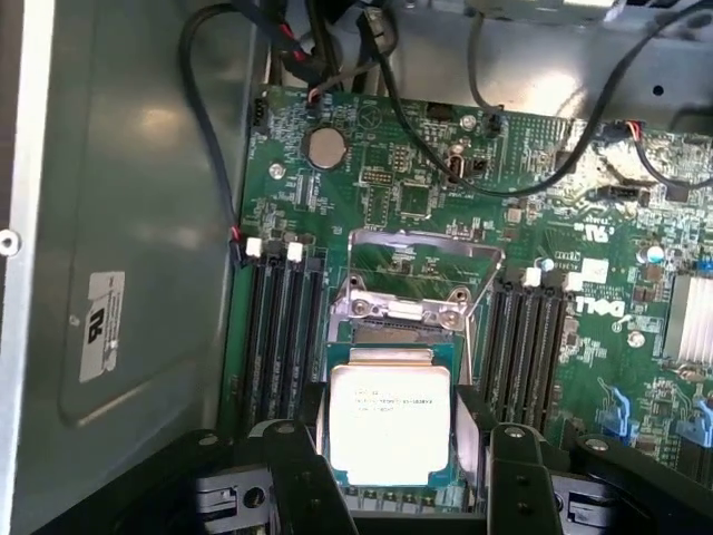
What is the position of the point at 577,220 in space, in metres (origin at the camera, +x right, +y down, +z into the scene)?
(0.114, -0.027, 0.225)

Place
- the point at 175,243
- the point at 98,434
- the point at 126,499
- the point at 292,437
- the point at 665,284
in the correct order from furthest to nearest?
the point at 665,284
the point at 175,243
the point at 98,434
the point at 292,437
the point at 126,499

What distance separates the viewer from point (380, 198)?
22.8 centimetres

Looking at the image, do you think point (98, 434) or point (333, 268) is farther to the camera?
point (333, 268)

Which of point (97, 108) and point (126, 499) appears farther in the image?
point (97, 108)

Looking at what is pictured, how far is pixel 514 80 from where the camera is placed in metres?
0.236

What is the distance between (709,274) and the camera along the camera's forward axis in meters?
0.220

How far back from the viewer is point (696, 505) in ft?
0.253

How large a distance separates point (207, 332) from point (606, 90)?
223 mm

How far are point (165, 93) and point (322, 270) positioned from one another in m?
0.114

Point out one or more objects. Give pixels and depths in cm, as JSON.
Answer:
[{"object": "cpu", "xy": [391, 418], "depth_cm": 13.9}, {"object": "green motherboard", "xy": [423, 178], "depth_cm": 22.7}]

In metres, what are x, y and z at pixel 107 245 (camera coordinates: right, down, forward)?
(-0.070, -0.007, 0.122)

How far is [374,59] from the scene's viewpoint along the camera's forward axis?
0.637 feet

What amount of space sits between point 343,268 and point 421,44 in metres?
0.129

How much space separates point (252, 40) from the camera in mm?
219

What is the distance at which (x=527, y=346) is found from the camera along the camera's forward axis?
22.5 centimetres

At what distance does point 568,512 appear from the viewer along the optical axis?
3.73 inches

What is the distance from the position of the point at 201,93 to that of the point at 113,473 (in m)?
0.140
